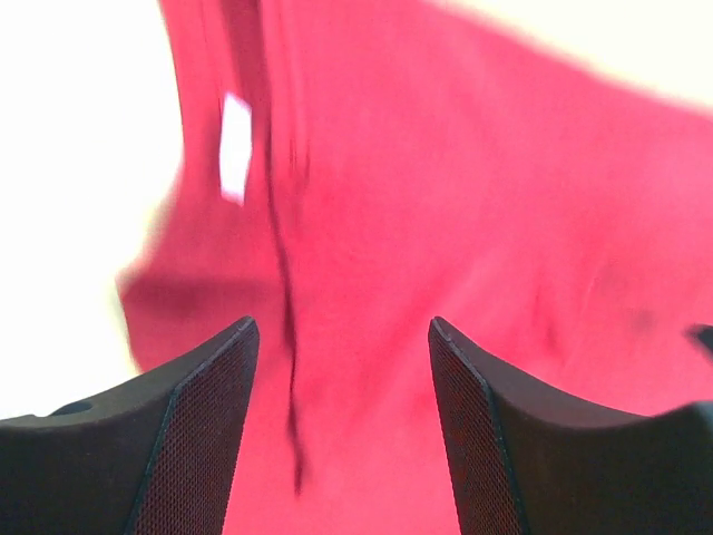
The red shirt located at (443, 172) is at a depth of 0.24 m.
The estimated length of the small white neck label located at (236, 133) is 0.05 m.
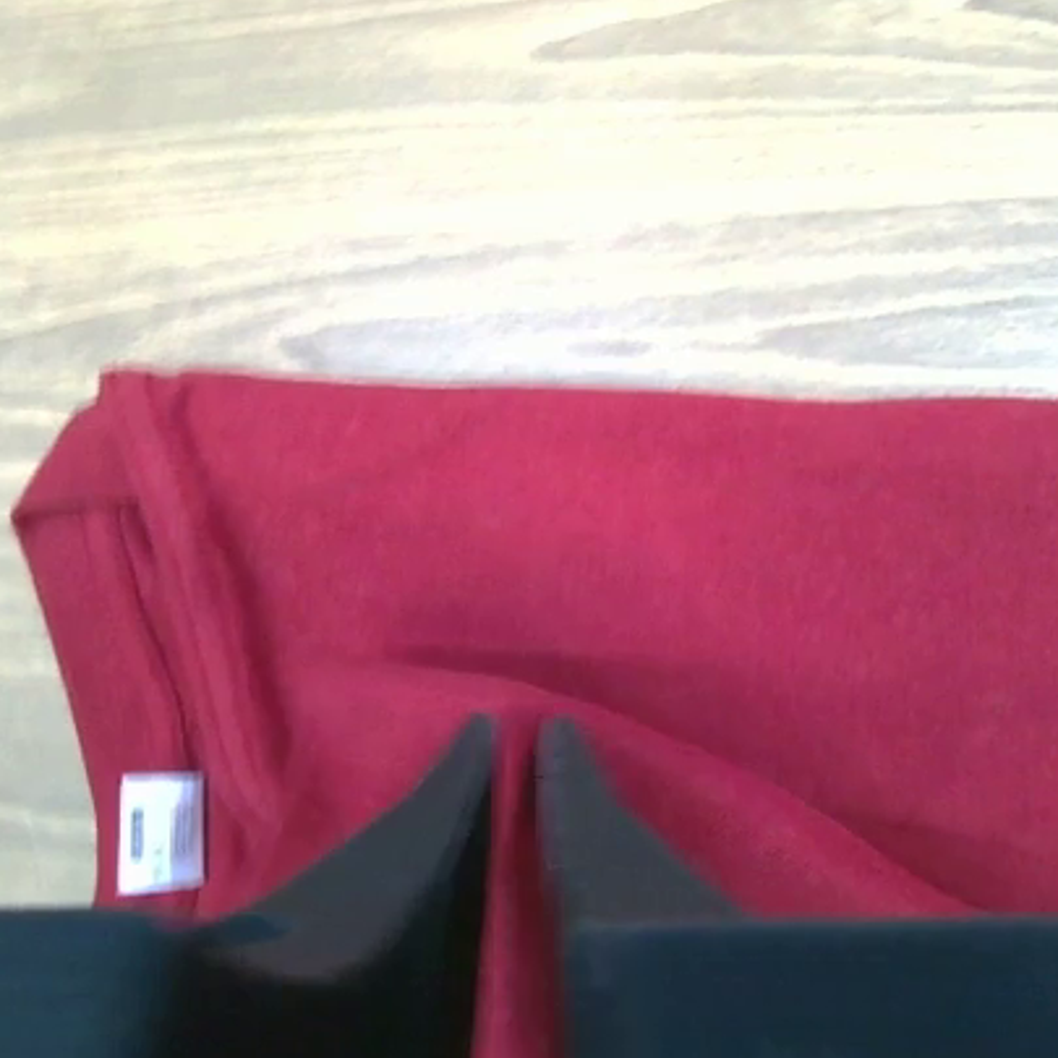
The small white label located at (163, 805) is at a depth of 0.24 m.
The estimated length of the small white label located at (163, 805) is 0.03 m.
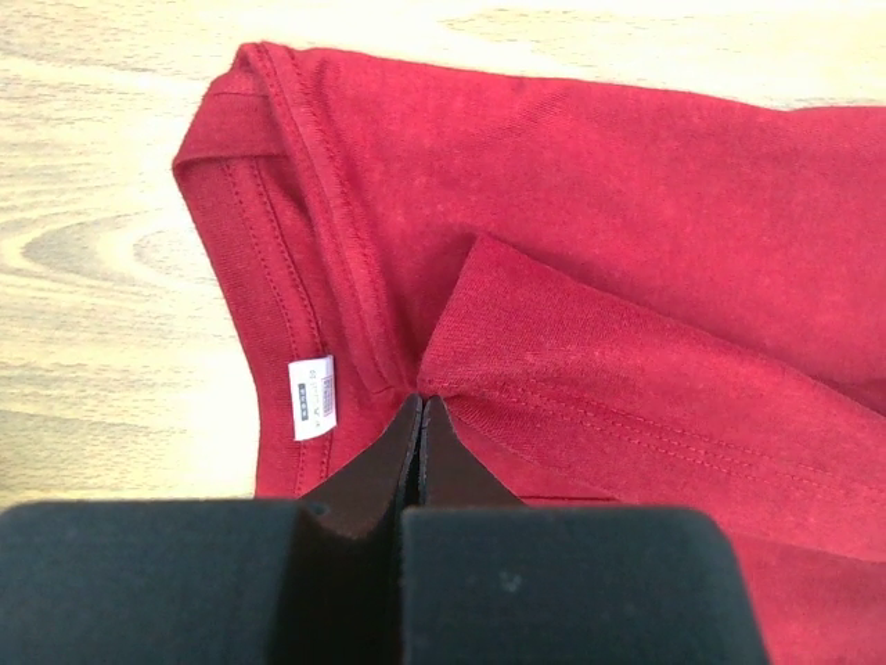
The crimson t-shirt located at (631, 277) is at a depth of 0.19 m.
